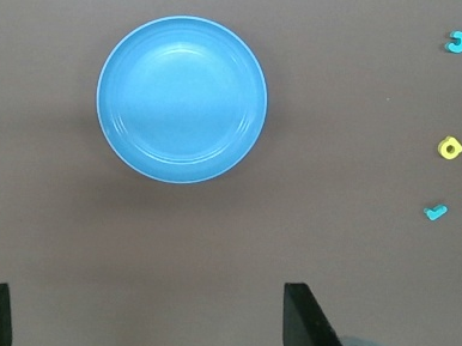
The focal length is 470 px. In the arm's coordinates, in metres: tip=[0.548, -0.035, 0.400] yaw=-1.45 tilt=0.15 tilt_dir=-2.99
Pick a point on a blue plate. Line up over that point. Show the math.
Blue plate: at (182, 87)
Spot straight below the gripper: (166, 90)
Offset right in the picture: about 0.018 m
Offset up in the picture: about 0.002 m
Picture right, in the arm's axes = (cos(yaw), sin(yaw)) = (cos(-1.45), sin(-1.45)) = (0.121, -0.993)
Picture up, in the arm's axes = (-sin(yaw), cos(yaw)) = (0.993, 0.121)
Move = offset right * picture right + offset up * picture up = 0.018 * (0.121, -0.993) + 0.002 * (0.993, 0.121) = (0.004, -0.018) m
Goal = tip + move = (0.548, -0.035) + (0.004, -0.018) = (0.552, -0.053) m
Length of the move = sqrt(0.004^2 + (-0.018)^2) = 0.018 m
Lined up before moving (within 0.02 m)? 0.018 < 0.02, so yes
